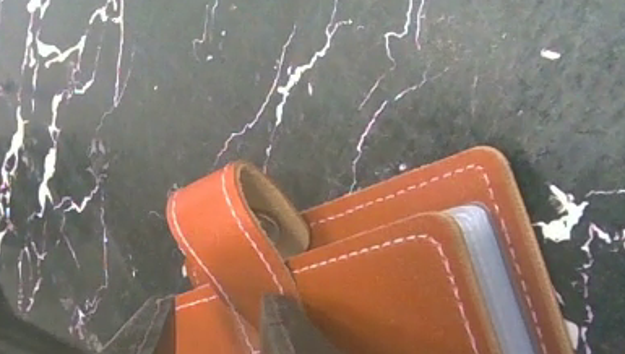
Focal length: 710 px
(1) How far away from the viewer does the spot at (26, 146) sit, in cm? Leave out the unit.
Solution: 30.0
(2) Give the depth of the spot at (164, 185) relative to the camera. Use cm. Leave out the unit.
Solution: 22.4
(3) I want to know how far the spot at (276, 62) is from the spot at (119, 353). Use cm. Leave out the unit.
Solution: 9.9
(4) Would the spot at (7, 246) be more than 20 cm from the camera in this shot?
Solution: Yes
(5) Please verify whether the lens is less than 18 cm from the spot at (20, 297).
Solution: No
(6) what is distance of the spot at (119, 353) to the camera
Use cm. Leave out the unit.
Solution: 10.3
